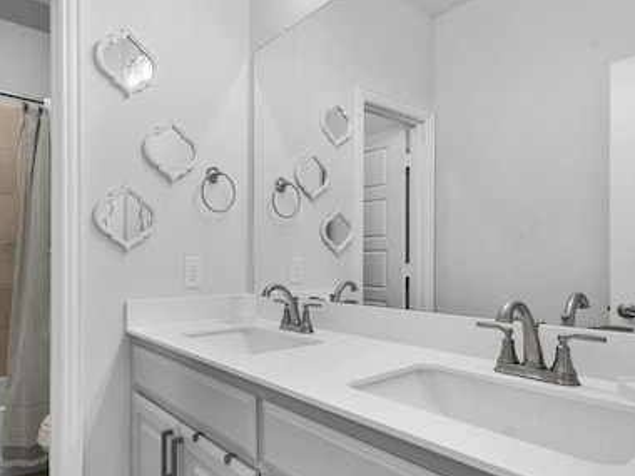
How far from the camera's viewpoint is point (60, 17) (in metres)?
1.34

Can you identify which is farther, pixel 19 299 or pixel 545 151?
pixel 19 299

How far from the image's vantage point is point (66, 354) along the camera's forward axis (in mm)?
1276

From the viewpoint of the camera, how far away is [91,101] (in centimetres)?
138

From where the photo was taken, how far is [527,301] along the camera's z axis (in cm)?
110

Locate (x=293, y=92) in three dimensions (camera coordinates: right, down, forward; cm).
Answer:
(-11, -54, 171)

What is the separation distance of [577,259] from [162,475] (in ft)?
3.72

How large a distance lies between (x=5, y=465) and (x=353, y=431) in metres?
2.09

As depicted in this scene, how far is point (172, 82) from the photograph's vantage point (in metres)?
1.60

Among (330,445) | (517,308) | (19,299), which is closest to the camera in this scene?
(330,445)

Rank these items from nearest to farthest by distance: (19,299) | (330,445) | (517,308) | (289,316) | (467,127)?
(330,445), (517,308), (467,127), (289,316), (19,299)

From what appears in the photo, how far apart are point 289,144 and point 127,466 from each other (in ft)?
4.24

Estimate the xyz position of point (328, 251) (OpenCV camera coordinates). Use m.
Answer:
(0.02, 0.05, 1.59)

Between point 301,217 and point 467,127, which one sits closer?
point 467,127

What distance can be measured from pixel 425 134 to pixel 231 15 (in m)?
1.03

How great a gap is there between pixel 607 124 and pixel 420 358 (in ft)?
2.03

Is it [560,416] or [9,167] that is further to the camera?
[9,167]

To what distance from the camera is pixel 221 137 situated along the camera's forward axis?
5.70ft

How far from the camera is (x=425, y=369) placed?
1.04m

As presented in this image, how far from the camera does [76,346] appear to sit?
1.29 m

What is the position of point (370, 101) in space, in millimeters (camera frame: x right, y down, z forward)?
(147, -418, 1435)

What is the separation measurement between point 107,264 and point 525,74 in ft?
4.20

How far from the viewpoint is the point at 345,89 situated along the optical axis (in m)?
1.52
